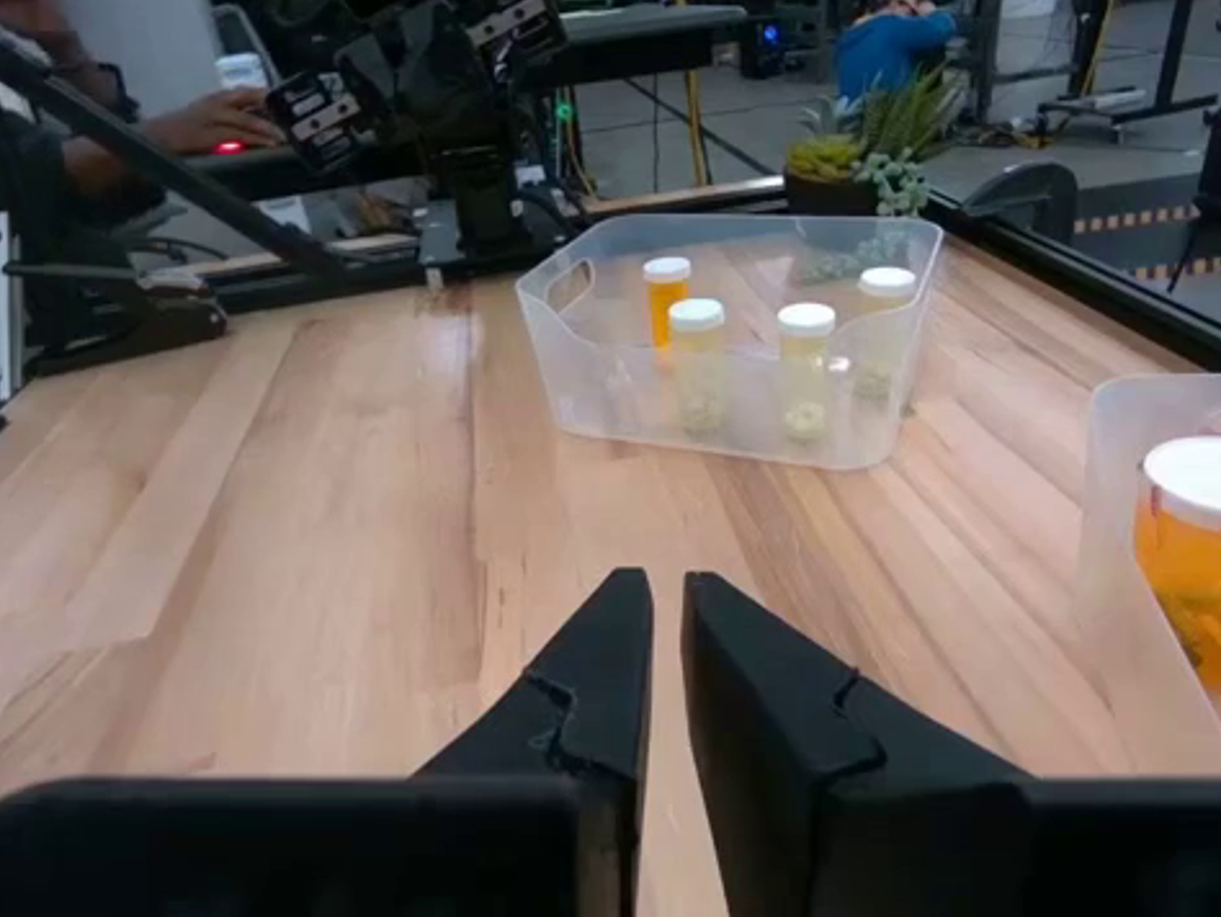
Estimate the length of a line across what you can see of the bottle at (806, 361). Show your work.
Physical size ≈ 6.4 cm
Edge pixels: (806, 305), (806, 439)
Size in pixels = 439 - 305 = 134 px
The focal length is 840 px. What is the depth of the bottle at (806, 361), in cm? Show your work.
Depth = focal length · physical size / size in pixels = 840 · 6.4 / 134 = 40.1 cm
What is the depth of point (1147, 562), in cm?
25.5
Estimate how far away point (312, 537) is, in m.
0.409
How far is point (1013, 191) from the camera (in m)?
0.660
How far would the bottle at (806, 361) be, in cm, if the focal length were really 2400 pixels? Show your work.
Depth = focal length · physical size / size in pixels = 2400 · 6.4 / 134 = 114.6 cm
